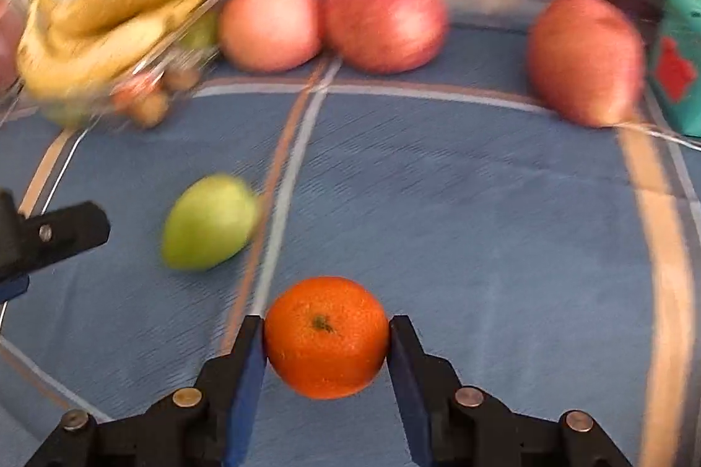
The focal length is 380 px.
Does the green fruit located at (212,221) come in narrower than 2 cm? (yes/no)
no

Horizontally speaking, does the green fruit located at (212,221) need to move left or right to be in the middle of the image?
right

